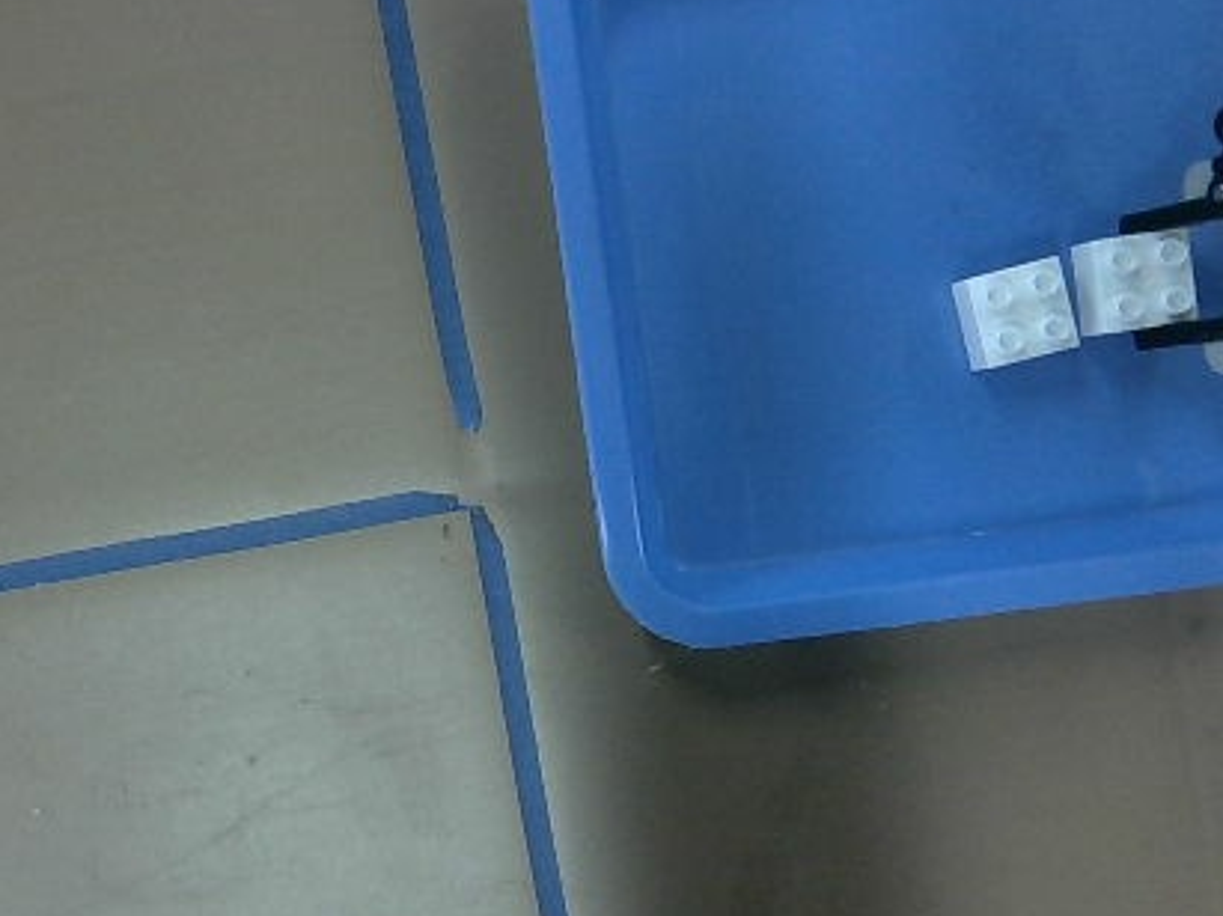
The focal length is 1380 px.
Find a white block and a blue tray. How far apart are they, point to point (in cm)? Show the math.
White block: pixel (1016, 310), depth ≈ 47.4 cm
Blue tray: pixel (876, 66), depth ≈ 49.3 cm
Offset in the image plane ≈ 9.9 cm
Depth offset = 49.3 - 47.4 = 1.9 cm
Distance = sqrt(offset in the image plane^2 + depth offset^2) = sqrt(9.9^2 + 1.9^2) = 10.1 cm
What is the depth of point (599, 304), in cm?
47.0
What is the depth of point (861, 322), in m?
0.498
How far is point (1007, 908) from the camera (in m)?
0.504
